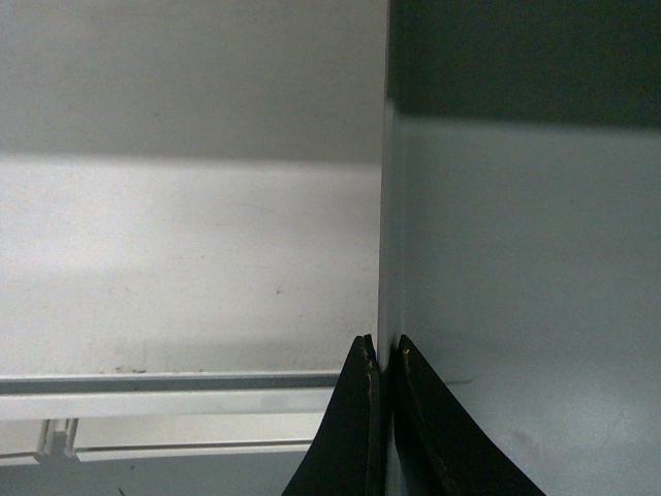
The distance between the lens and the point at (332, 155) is 26 centimeters.
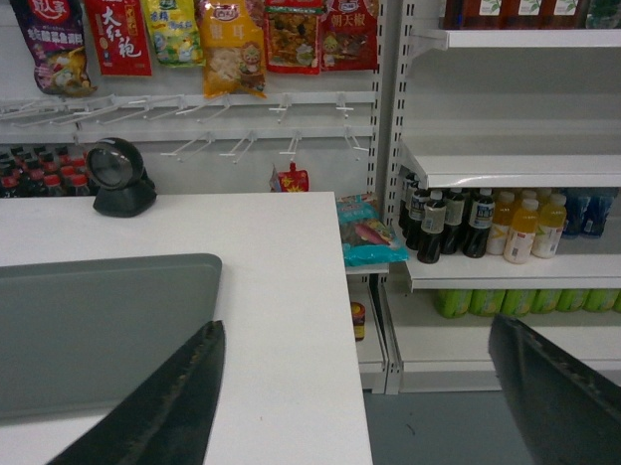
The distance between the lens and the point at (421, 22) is 106 centimeters.
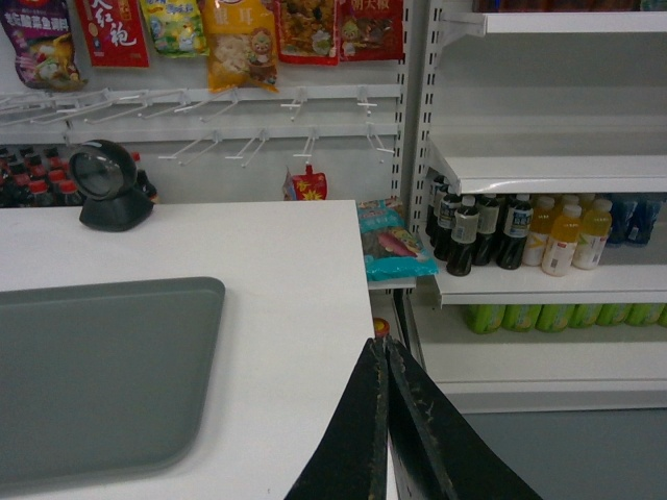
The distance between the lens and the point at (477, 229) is 104 centimeters.
